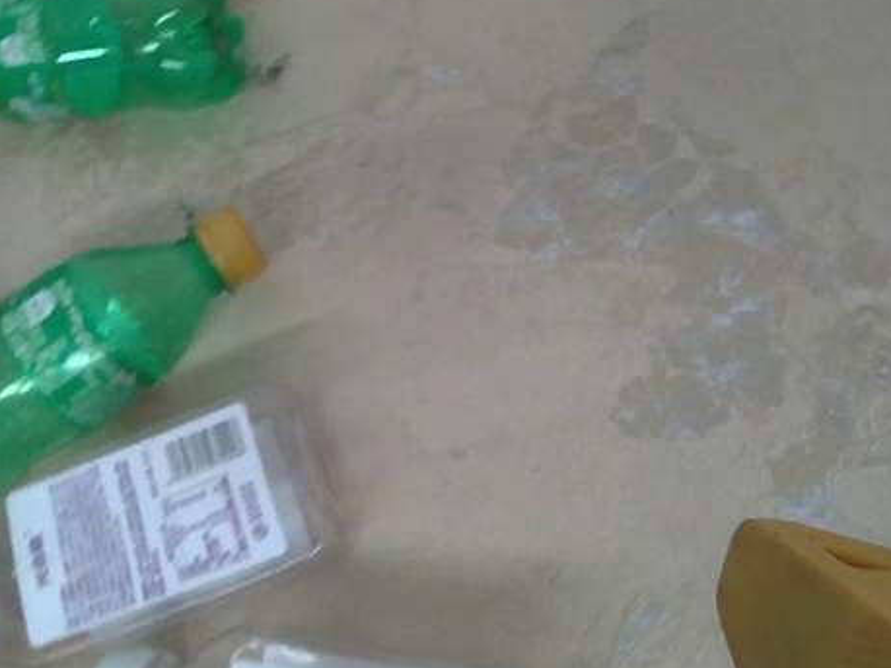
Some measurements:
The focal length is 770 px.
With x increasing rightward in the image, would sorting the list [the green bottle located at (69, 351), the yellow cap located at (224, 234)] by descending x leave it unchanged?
No
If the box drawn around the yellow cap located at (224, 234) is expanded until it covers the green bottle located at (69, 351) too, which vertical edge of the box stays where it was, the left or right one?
Right
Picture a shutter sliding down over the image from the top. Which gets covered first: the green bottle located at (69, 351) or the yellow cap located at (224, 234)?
The yellow cap
